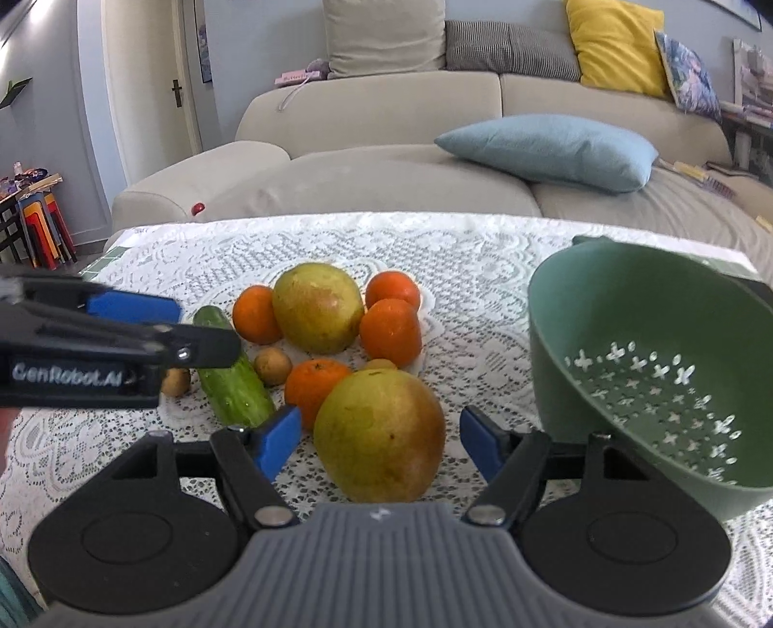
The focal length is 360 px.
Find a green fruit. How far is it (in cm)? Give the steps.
Position in the image: (318, 302)
Opposite edges: (273, 308), (364, 308)
Span in the image = 364 − 273 = 91 px
Real span ≈ 6.4 cm
Distance from the camera = focal length × real span ÷ span in the image = 360 × 6.4 ÷ 91 = 25.3 cm
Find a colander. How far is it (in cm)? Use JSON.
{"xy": [653, 347], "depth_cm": 21.7}
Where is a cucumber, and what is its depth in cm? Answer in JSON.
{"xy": [237, 395], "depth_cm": 19.2}
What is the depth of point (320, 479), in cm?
18.6
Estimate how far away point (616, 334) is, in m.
0.229
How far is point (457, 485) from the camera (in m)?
0.174
